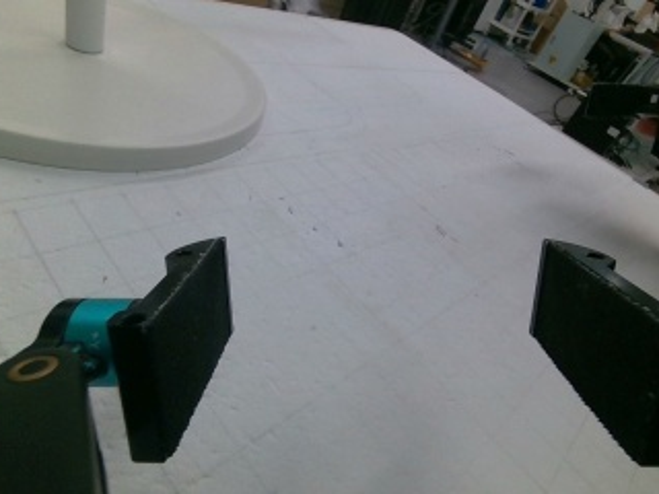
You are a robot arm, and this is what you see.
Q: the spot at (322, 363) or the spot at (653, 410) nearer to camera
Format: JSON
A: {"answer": "spot at (653, 410)"}
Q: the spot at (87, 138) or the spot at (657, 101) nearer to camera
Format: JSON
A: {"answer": "spot at (87, 138)"}
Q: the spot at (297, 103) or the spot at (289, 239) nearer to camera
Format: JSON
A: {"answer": "spot at (289, 239)"}
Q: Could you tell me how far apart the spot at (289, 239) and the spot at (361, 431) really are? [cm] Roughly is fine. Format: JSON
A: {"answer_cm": 9}
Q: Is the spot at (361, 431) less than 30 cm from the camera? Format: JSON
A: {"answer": true}
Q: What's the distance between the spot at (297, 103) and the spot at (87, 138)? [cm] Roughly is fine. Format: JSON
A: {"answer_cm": 17}
